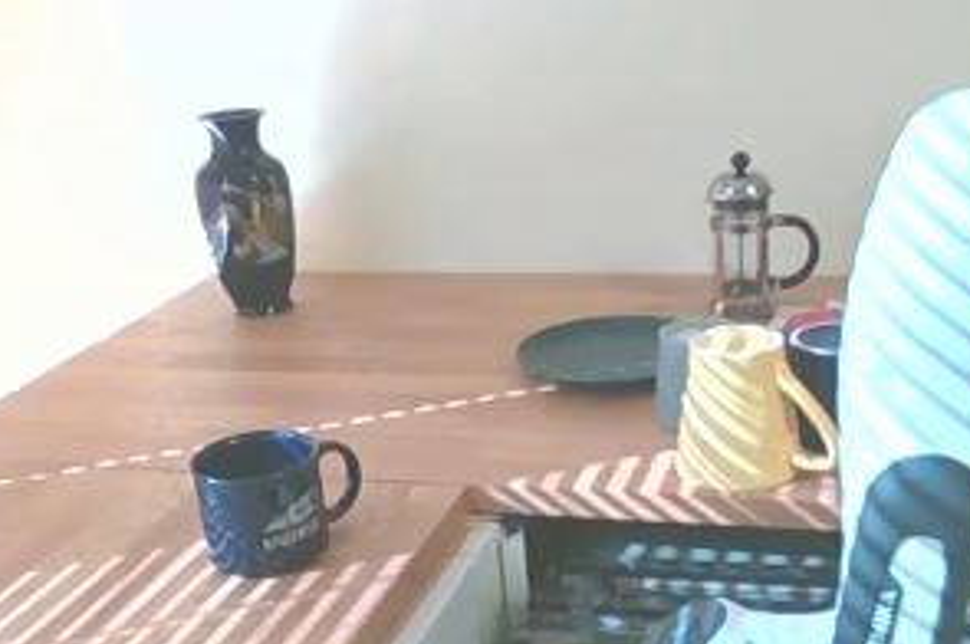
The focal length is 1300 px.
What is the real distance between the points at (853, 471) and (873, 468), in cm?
1.5
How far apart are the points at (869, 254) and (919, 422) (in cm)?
8.5
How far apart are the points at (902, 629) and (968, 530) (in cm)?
6.0
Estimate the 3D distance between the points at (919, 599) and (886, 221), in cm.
18.4
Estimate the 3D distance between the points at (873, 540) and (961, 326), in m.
0.110
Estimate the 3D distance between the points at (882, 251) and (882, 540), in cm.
14.0
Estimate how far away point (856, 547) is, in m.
0.642
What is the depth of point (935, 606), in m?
0.636
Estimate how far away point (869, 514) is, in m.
0.634
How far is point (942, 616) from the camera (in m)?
0.636
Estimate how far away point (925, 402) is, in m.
0.629
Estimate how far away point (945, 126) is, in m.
0.598
